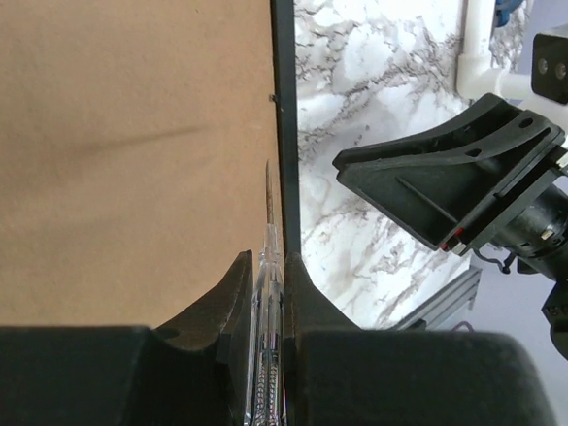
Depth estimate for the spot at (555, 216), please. 25.2 cm
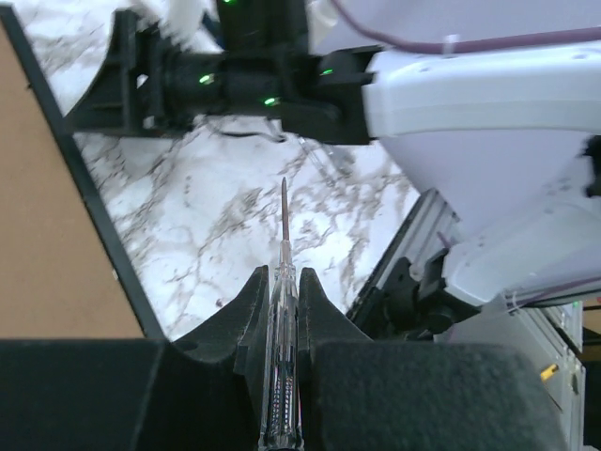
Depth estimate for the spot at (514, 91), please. 25.0 cm
